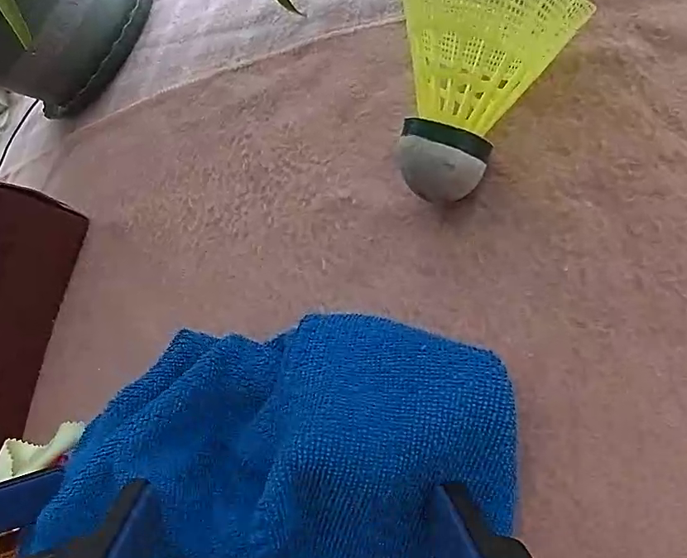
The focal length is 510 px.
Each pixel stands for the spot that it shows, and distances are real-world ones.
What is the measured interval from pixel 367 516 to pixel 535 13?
13.8cm

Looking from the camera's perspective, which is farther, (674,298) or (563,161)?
(563,161)

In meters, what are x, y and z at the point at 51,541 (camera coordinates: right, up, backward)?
(-0.086, -0.076, -0.118)

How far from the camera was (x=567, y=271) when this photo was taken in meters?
0.131

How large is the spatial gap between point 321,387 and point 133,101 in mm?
280

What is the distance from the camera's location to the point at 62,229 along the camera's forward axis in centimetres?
28.2

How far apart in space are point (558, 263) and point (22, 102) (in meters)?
0.659

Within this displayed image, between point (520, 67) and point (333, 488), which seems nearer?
point (333, 488)

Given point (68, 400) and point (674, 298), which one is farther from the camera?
point (68, 400)

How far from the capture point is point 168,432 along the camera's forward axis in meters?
0.130

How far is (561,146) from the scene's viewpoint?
14.1cm

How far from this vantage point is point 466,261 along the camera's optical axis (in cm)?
14.9

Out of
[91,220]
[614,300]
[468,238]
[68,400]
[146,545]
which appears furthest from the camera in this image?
[91,220]

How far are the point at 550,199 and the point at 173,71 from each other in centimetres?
25.2

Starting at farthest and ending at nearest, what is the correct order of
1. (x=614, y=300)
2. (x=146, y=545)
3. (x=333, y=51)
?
(x=333, y=51), (x=614, y=300), (x=146, y=545)

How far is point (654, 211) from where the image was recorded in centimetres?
12.1

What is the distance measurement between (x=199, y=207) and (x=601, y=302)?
0.175m

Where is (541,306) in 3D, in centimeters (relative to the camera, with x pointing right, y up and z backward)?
(5.4, -0.6, -13.2)

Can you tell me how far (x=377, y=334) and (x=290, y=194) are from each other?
88 mm

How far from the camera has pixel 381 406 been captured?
11.6 centimetres

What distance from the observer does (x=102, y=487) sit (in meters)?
0.125

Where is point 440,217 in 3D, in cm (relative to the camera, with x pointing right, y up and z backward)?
(3.0, 2.0, -15.8)

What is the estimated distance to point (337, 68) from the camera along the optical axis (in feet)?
0.674
